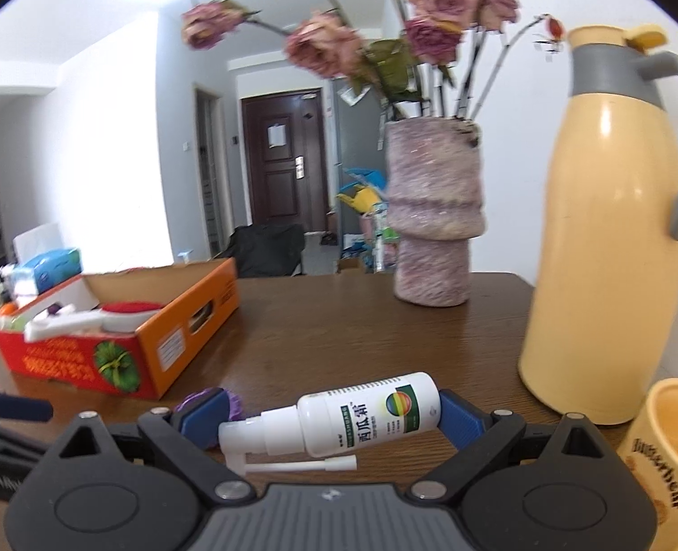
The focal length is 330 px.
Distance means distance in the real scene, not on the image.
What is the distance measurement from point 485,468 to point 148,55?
331.6cm

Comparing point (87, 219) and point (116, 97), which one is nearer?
point (116, 97)

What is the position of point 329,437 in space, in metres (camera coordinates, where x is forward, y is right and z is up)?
(0.111, -0.003, -0.058)

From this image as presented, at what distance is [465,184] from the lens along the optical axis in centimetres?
36.4

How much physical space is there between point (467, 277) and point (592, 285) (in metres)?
0.241

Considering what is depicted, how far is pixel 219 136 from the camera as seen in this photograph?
375.3 centimetres

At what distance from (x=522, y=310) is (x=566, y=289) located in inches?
8.41

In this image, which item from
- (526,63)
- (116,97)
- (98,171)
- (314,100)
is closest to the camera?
(526,63)

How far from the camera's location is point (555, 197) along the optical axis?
8.45 inches

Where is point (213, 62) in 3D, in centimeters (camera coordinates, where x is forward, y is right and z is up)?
(334.9, -152.4, 272.4)

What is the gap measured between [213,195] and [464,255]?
3809mm

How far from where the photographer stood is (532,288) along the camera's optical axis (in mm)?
477

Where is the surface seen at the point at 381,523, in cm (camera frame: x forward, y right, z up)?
(4.3, 0.7, -4.0)

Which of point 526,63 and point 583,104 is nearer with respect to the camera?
point 583,104

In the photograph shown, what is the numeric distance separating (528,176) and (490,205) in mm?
233

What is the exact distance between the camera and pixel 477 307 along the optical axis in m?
0.418

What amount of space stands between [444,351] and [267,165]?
4632 millimetres

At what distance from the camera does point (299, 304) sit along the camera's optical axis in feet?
1.503

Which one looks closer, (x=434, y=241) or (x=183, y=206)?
(x=434, y=241)

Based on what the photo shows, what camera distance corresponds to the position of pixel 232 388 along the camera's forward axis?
0.279 m

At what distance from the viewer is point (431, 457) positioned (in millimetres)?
193

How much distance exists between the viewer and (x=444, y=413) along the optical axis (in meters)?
0.118

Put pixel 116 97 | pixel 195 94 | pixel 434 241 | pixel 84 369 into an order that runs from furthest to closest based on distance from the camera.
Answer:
1. pixel 195 94
2. pixel 116 97
3. pixel 434 241
4. pixel 84 369
